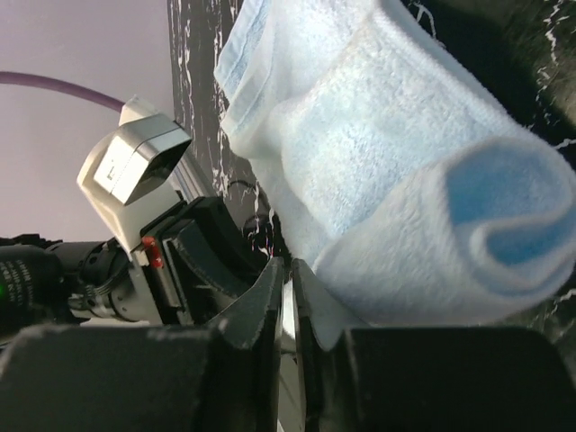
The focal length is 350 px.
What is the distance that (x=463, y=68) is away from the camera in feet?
0.423

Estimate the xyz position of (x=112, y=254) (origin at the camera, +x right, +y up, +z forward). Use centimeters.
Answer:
(-12.0, -2.3, 23.4)

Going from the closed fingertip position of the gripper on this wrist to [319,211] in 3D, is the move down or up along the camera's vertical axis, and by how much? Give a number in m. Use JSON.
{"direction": "up", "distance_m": 0.024}

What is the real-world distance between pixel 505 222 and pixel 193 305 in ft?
0.564

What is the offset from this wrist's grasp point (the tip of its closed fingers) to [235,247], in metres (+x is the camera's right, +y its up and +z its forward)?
(-0.035, 0.001, 0.084)

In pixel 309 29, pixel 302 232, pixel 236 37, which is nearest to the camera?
pixel 309 29

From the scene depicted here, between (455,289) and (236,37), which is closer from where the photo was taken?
(455,289)

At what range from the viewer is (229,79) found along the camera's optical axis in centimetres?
27.9

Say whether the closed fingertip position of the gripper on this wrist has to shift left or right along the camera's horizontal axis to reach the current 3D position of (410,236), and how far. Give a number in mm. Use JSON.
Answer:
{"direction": "right", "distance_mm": 39}

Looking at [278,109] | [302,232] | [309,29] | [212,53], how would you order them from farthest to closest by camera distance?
[212,53] → [302,232] → [278,109] → [309,29]

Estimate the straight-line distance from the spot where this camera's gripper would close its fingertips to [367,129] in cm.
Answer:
6.8

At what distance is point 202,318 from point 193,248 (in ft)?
0.154

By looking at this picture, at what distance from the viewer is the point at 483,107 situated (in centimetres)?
11.7

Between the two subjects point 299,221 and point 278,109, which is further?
point 299,221

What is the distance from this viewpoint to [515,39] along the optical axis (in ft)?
0.380

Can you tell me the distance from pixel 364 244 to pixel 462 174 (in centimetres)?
3.7

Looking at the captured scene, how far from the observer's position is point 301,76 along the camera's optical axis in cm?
19.5

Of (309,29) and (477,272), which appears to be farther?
(309,29)

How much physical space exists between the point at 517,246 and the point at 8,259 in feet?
0.796

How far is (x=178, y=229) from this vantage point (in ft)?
0.669

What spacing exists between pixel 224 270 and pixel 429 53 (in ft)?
0.513

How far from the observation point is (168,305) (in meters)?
0.217

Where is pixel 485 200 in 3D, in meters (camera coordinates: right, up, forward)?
(0.059, 0.006, 0.106)

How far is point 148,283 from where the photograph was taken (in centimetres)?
20.7

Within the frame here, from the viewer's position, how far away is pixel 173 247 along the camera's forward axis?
0.649 feet

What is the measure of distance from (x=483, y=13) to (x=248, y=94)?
0.168 meters

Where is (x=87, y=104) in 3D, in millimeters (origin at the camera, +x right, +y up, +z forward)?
(-339, 191, 580)
